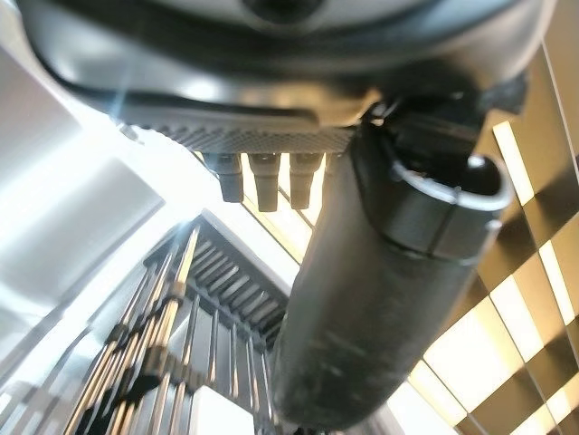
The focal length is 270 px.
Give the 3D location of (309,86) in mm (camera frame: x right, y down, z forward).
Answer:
(1, -26, 51)

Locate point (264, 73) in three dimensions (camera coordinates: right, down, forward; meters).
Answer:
(-0.007, -0.028, 0.049)

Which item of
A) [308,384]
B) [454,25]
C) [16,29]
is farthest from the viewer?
[16,29]

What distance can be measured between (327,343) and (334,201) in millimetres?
34

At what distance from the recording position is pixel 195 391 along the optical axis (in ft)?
0.732

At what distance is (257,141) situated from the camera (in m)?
0.077

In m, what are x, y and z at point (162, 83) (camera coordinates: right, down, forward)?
(-0.027, -0.028, 0.054)

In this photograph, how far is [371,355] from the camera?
6.4 cm

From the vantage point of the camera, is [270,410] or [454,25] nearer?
[454,25]

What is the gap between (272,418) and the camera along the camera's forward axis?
270 mm

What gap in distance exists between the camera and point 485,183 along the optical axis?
53 millimetres

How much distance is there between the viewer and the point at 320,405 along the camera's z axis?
2.98 inches

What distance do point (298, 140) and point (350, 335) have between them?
0.052 meters

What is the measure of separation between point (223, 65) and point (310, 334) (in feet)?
0.200

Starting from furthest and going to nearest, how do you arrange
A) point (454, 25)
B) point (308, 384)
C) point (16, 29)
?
point (16, 29) → point (308, 384) → point (454, 25)

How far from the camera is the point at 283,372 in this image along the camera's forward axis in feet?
0.266

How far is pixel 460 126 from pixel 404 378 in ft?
0.194

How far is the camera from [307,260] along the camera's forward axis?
7.3 cm

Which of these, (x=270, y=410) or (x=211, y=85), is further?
(x=270, y=410)

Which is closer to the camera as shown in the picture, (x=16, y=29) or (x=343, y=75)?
(x=343, y=75)

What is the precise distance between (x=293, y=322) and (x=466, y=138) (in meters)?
0.059

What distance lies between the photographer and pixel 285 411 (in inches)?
3.29

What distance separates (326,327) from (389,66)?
2.16 inches
